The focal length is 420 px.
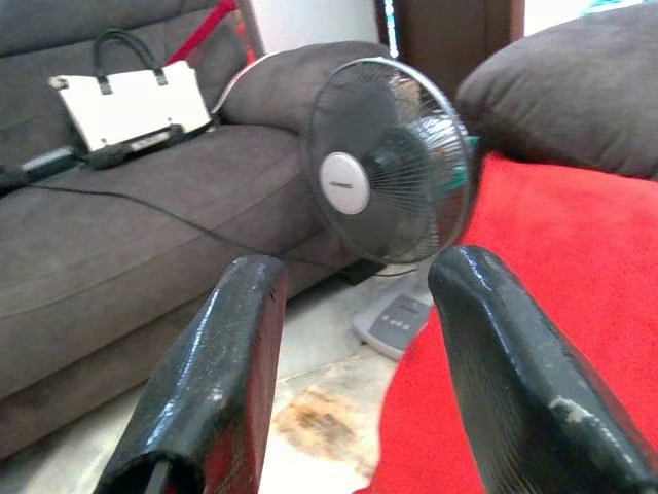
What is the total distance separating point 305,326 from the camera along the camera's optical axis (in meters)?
0.992

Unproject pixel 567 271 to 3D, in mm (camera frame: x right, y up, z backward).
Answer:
(204, -22, -359)

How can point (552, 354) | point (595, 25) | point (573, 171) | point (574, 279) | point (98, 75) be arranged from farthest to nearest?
point (98, 75)
point (595, 25)
point (573, 171)
point (574, 279)
point (552, 354)

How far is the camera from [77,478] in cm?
76.4

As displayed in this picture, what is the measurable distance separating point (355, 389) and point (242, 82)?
2.680 ft

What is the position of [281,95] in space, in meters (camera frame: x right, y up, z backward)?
(-0.108, 0.325, -0.901)

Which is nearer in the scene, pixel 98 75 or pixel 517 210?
pixel 517 210

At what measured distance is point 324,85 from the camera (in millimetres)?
704

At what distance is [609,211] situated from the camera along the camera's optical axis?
35.4cm

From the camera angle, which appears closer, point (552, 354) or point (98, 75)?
point (552, 354)

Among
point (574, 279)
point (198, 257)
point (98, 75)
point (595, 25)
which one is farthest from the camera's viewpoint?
point (98, 75)

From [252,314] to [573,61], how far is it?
45.6 centimetres

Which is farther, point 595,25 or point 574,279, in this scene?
point 595,25

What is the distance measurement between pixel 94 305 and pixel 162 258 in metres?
0.132

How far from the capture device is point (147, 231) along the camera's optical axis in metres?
0.728

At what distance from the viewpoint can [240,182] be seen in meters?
0.801

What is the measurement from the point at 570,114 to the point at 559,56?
0.224ft

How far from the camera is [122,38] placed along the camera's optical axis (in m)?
1.063

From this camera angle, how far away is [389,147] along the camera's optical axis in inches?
24.68

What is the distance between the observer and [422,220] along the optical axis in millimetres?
651

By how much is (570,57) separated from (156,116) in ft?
2.813

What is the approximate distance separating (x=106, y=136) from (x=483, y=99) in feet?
2.663

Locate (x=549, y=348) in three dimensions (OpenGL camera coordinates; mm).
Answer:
(33, -15, -62)
